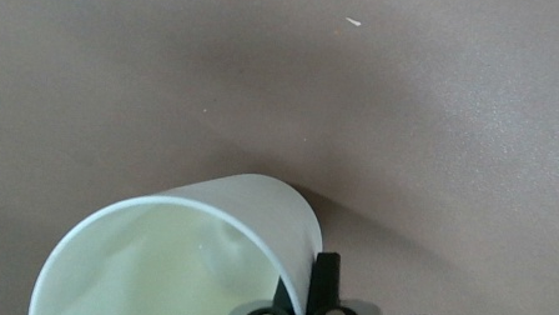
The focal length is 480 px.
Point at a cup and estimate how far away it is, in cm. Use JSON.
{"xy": [200, 250], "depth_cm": 19.9}
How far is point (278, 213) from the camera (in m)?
0.150
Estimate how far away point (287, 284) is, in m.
0.124
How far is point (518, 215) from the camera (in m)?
0.199
